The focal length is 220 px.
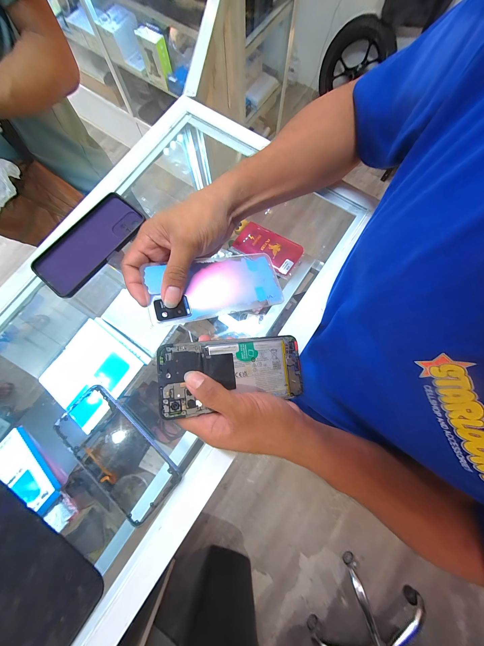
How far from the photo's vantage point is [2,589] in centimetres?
24.3

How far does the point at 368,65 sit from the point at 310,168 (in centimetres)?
198.6

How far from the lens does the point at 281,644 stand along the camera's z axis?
1069 millimetres

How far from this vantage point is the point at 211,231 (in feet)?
0.718

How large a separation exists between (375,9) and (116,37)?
1.411 metres

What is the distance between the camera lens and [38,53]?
0.342 metres

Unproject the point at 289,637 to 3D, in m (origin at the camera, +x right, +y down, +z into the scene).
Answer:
(0.232, 1.547, 1.081)

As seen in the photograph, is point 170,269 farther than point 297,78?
No

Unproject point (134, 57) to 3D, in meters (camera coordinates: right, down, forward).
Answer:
(-0.480, -1.184, 0.978)

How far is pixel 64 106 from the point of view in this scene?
1.484ft

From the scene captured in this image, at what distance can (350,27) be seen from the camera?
4.294 feet

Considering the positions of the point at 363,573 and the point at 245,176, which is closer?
the point at 245,176

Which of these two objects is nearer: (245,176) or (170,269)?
(170,269)

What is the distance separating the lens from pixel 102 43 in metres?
1.018

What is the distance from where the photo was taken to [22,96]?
36.6cm

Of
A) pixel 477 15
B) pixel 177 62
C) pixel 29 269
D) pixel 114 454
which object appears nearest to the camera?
pixel 477 15

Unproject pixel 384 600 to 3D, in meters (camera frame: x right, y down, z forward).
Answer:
(0.715, 1.397, 1.104)

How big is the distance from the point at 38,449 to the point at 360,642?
1650mm

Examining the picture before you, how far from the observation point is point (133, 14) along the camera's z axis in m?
0.881

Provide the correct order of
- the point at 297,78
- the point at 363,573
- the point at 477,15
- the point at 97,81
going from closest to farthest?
1. the point at 477,15
2. the point at 363,573
3. the point at 97,81
4. the point at 297,78

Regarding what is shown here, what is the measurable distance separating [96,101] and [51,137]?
150.0cm

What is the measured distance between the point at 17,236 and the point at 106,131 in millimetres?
1637

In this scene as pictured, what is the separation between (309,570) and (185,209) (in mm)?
1713
